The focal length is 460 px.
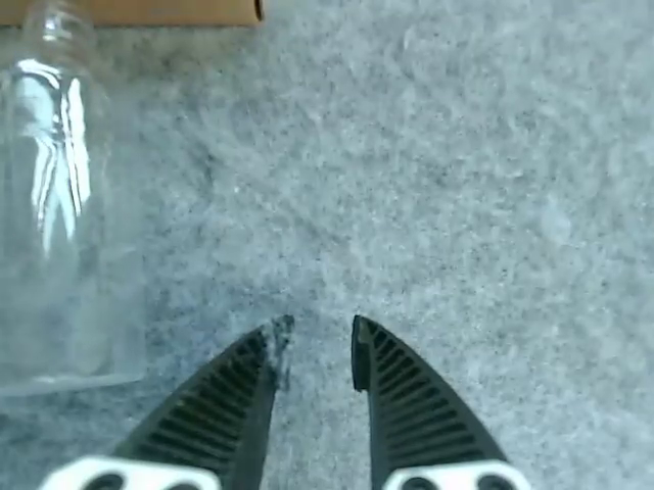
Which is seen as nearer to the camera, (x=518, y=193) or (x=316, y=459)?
(x=316, y=459)

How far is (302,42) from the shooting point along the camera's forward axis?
16.6cm

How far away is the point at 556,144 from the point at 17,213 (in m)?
0.18

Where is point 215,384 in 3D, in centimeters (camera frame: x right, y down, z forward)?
(-2.6, 2.9, 9.7)

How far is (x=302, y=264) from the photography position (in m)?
0.15

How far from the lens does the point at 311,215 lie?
0.496 feet

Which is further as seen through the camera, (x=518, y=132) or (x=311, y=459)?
(x=518, y=132)

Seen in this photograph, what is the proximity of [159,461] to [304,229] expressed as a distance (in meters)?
0.09

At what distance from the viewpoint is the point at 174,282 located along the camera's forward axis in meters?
0.14

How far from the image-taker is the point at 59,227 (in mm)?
145

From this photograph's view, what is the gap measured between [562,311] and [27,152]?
0.18m

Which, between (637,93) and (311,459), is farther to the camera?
(637,93)

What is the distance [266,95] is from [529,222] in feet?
0.33

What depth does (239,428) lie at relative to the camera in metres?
0.09

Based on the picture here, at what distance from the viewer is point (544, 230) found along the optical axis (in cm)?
15.7

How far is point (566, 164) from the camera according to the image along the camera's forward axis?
0.535 feet

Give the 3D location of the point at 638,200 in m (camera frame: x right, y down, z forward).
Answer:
(0.105, -0.016, 0.162)

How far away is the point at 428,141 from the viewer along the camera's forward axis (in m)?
0.16

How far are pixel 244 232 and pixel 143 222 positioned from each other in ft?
0.10

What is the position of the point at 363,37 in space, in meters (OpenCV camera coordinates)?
(0.009, -0.076, 0.168)

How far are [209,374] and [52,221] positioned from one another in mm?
85
